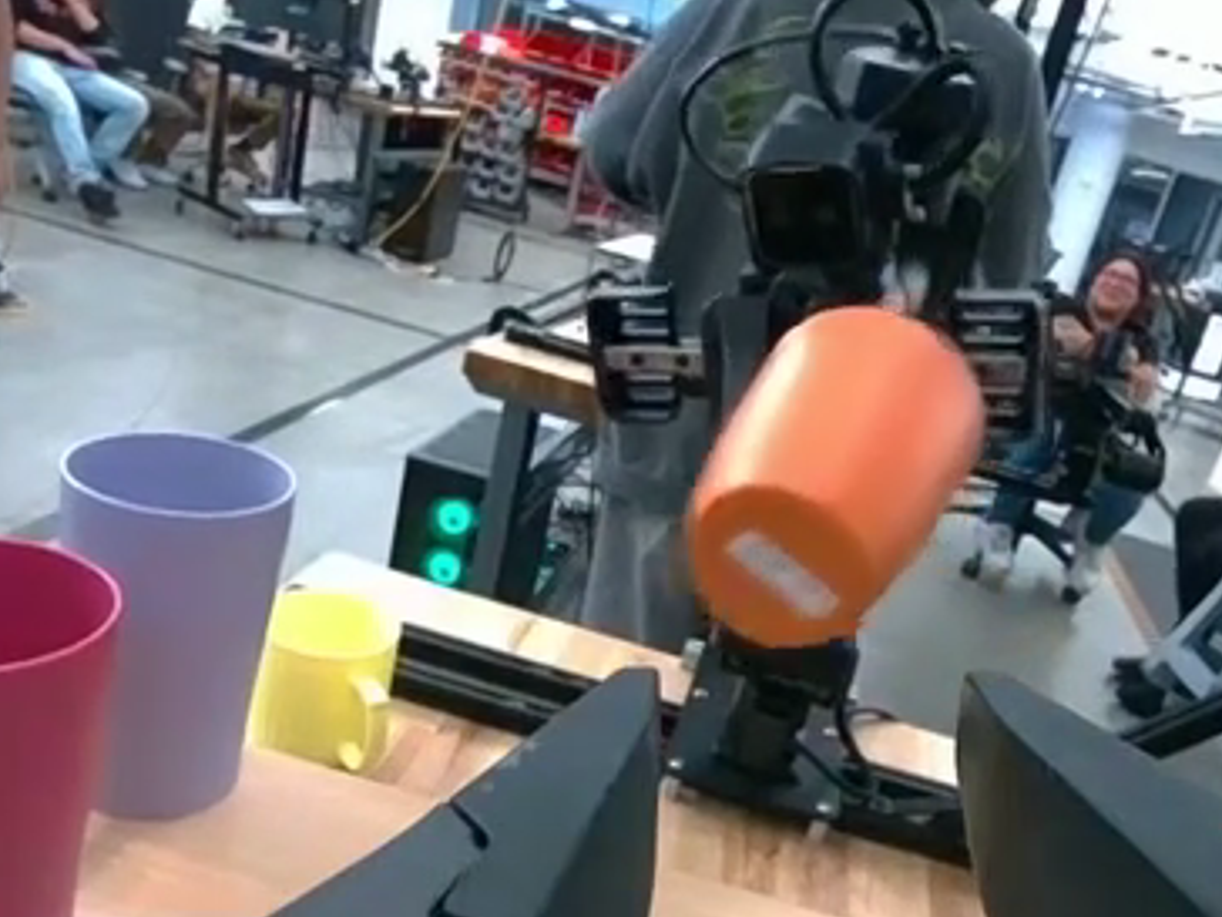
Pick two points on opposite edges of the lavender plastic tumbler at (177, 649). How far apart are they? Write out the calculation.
Real span ≈ 14.3 cm
Endpoints: (177, 434), (177, 814)
Apparent span = 814 − 434 = 380 px
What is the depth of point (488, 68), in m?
5.119
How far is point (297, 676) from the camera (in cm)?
64.0
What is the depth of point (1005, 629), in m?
3.401
